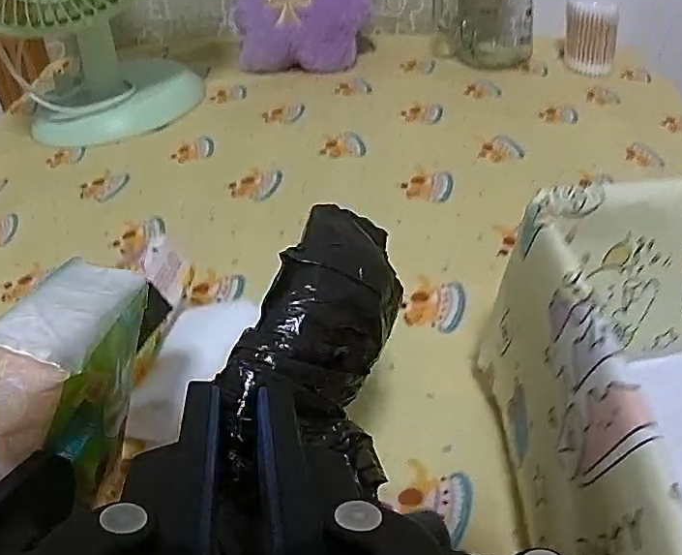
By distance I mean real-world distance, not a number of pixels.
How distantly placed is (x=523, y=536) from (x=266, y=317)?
13.8 cm

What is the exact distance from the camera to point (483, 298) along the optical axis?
0.998 ft

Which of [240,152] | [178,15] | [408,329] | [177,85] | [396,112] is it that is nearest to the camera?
[408,329]

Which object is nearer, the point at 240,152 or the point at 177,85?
the point at 240,152

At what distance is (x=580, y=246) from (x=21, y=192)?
0.399 metres

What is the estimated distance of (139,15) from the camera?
0.629 metres

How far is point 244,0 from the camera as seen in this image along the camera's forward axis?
0.539 m

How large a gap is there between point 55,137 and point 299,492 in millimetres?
486

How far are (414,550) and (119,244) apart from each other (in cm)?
31.9

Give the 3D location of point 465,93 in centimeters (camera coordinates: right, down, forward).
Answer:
(11.5, -16.1, 50.8)

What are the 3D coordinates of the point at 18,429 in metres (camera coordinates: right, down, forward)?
(-0.066, 0.033, 0.109)

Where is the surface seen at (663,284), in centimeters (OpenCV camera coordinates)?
(13.4, 0.4, 22.1)

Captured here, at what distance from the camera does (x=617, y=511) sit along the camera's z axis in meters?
0.121

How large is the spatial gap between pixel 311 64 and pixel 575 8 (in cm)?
27.4

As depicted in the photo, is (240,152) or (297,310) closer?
(297,310)

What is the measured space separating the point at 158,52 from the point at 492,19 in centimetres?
37.2

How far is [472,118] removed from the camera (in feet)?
1.532

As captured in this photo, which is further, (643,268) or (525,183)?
(525,183)

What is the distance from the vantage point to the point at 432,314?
0.973ft

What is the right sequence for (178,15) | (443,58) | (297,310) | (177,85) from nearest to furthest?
(297,310)
(177,85)
(443,58)
(178,15)

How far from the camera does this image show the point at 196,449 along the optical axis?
95 mm

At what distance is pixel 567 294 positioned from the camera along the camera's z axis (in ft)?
0.526

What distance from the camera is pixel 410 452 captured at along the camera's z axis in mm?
234
